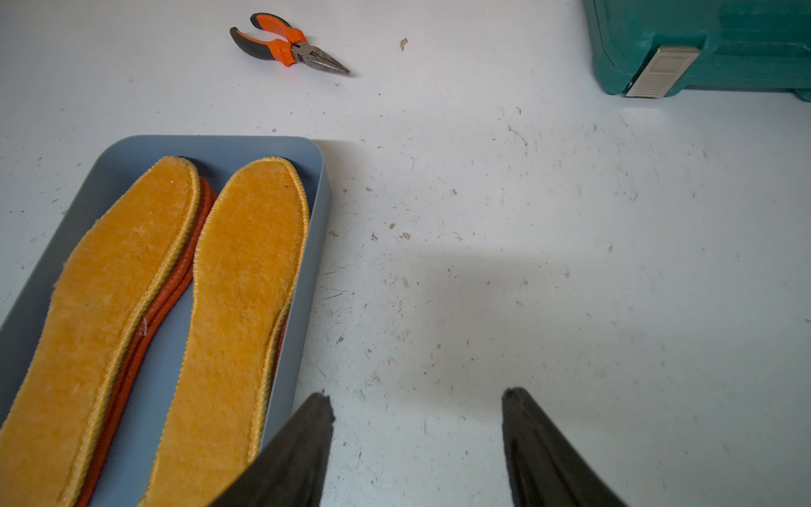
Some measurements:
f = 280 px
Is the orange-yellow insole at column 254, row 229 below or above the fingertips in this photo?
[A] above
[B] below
A
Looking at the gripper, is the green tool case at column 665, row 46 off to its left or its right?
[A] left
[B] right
B
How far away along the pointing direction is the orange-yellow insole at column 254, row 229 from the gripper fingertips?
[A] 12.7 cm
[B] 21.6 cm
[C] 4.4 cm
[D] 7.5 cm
A
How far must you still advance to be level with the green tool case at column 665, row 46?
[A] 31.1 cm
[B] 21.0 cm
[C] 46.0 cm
B
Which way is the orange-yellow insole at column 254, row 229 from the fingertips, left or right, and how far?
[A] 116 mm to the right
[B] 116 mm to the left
B
